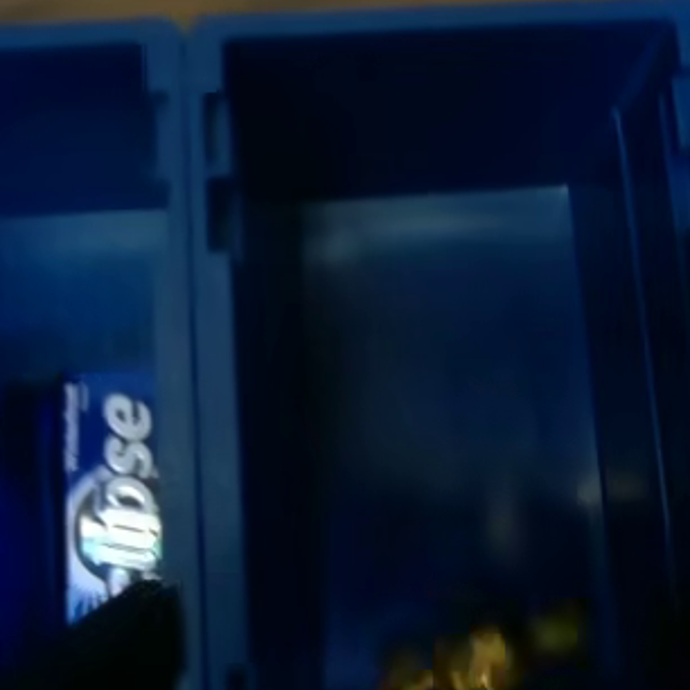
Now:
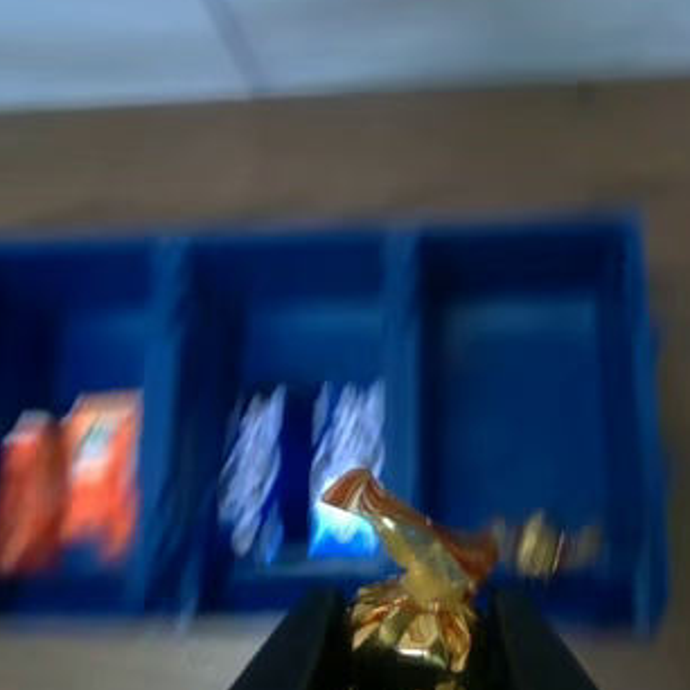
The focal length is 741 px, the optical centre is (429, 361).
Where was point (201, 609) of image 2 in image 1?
out of view
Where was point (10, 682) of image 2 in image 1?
out of view
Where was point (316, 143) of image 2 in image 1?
out of view
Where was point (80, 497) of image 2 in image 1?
out of view
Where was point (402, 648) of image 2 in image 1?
moved
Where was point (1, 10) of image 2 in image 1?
out of view
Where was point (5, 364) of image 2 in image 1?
out of view
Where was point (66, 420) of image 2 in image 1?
out of view
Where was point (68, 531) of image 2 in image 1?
out of view
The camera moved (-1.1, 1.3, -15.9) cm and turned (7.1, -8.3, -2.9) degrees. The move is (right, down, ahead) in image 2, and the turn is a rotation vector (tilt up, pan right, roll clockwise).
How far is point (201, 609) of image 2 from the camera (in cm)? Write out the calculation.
Match in image 1: out of view, so can't triangulate
Estimated depth ≈ 31.2 cm
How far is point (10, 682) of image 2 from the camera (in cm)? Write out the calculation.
Match in image 1: out of view, so can't triangulate
Estimated depth ≈ 34.9 cm
